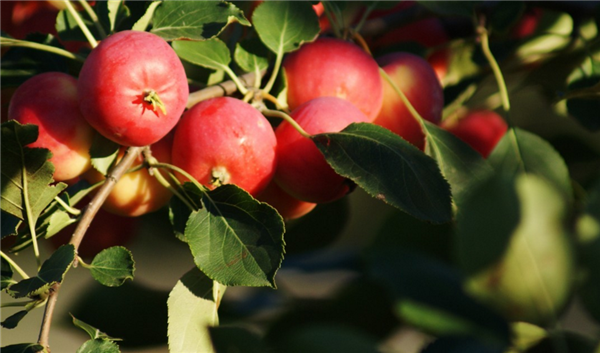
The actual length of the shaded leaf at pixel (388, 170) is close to 5.3 cm.
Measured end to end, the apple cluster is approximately 18.2 cm.
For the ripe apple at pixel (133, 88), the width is 4.0 cm.
